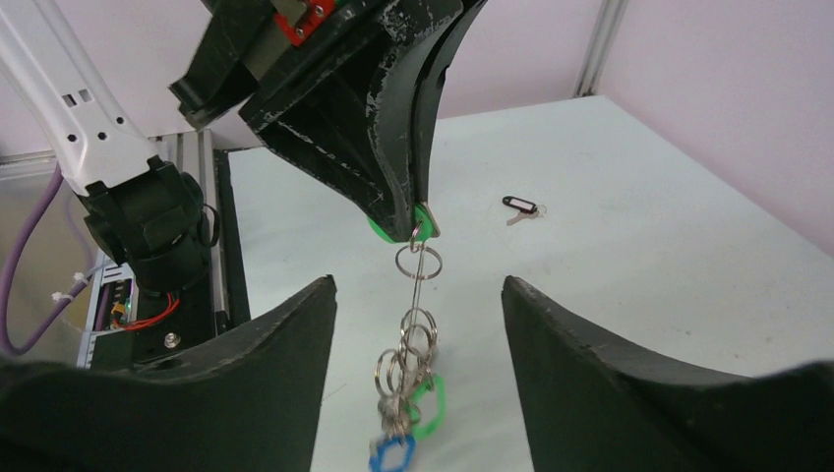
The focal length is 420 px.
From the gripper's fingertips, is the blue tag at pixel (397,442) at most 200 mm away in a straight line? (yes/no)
No.
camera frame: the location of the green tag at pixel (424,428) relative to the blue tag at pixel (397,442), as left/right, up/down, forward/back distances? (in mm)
22 mm right / 5 mm up / 16 mm forward.
